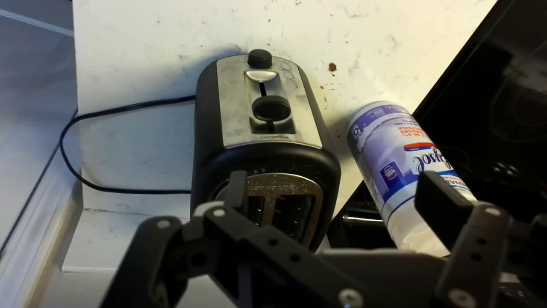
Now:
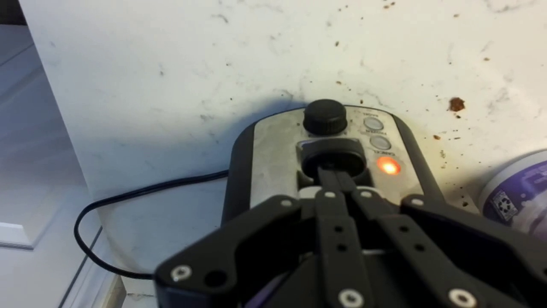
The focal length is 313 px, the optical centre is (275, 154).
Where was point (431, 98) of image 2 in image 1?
[319, 61]
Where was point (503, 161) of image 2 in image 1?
[358, 107]
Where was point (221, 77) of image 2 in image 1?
[197, 30]
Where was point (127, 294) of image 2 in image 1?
[84, 209]
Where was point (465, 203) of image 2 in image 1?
[338, 136]
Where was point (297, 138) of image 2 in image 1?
[244, 68]
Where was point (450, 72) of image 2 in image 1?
[329, 47]
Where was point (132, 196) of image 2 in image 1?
[115, 112]
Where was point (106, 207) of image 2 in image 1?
[90, 120]
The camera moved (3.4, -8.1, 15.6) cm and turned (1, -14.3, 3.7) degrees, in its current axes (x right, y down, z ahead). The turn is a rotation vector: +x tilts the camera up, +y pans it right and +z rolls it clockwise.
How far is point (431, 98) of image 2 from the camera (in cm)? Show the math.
Same point in image 1: (319, 61)
Lens distortion: small
Without the rotation = (319, 61) rotated by (-1, 14.3, -3.7) degrees = (396, 55)
Parallax in y = 55 − 98 = -43 px
Pixels from centre = 55 − 154 = -99 px
Depth = (focal length × move down − pixels from centre × move ahead) ÷ parallax = (313 × (-8.1) − (-99) × 15.6) ÷ (-43) = (-2535.3 − (-1544.4)) ÷ (-43) = -990.9 ÷ (-43) = 23.0 cm
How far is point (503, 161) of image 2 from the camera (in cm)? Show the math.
Same point in image 1: (358, 107)
Lens distortion: small
Without the rotation = (358, 107) rotated by (-1, 14.3, -3.7) degrees = (446, 99)
Parallax in y = 99 − 161 = -62 px
Pixels from centre = 99 − 154 = -55 px
Depth = (focal length × move down − pixels from centre × move ahead) ÷ parallax = (313 × (-8.1) − (-55) × 15.6) ÷ (-62) = (-2535.3 − (-858)) ÷ (-62) = -1677.3 ÷ (-62) = 27.1 cm
